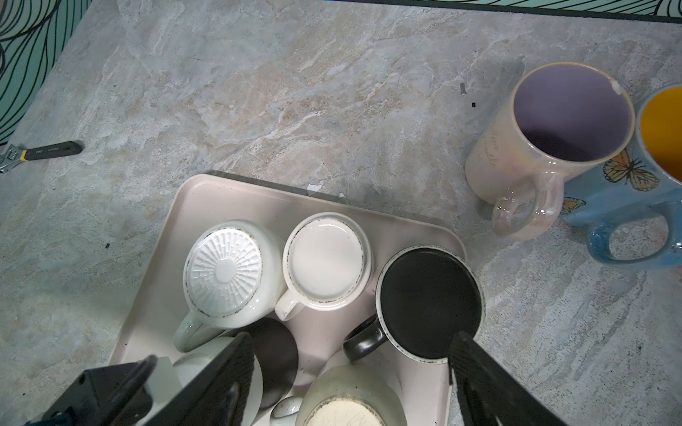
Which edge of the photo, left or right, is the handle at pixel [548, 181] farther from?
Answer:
Left.
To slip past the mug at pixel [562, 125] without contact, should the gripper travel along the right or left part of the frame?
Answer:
Left.
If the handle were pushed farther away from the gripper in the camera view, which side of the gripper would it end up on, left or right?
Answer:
Right.
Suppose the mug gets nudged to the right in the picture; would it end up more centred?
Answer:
No.
